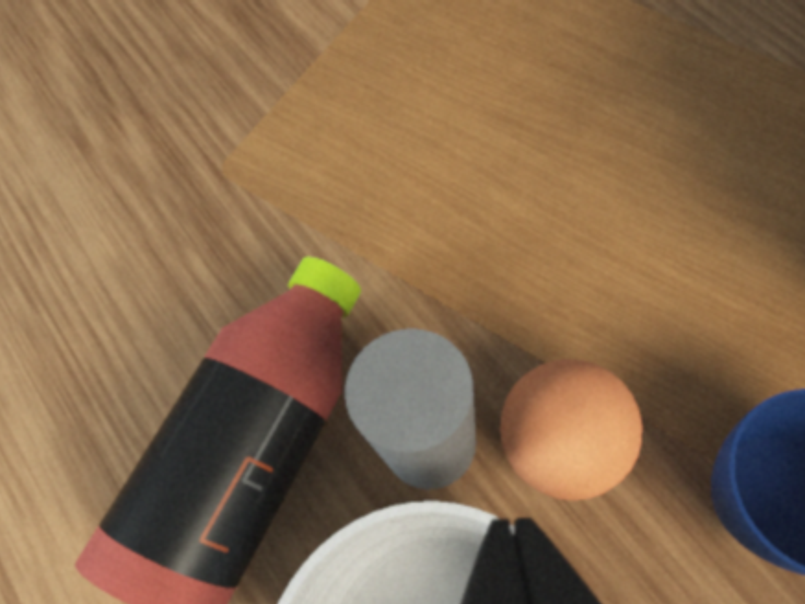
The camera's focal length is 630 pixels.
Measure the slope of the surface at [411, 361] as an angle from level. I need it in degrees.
0°.
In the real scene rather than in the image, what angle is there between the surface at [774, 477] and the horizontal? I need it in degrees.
0°.
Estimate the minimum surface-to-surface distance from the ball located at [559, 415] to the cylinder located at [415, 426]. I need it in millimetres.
10 mm.
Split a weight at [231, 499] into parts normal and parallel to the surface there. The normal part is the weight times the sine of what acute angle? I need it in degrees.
47°.
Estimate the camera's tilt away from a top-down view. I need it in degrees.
25°.
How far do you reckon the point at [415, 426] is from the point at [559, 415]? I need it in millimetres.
60 mm.
